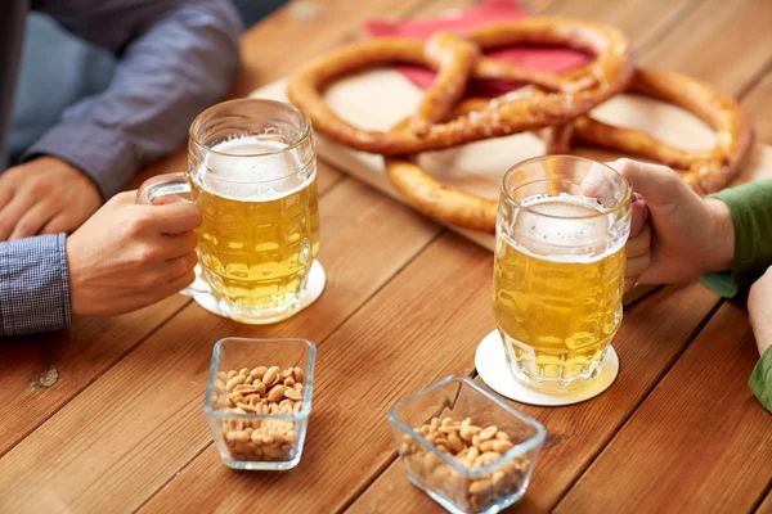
A gripper closing on the glass bowl of peanuts at (260, 401) needs an opening of about 3.2 in.
The straight-line distance between the round coaster at (525, 395) and the glass bowl of peanuts at (260, 401) is 7.0 in.
Of the beer mug at (560, 269) and the baked pretzel at (606, 136), the one nearer the lens is the beer mug.
The real-world length of the beer mug at (560, 269) comes to approximately 5.9 in.
The estimated width of the beer mug at (560, 269) is 3.2 in.
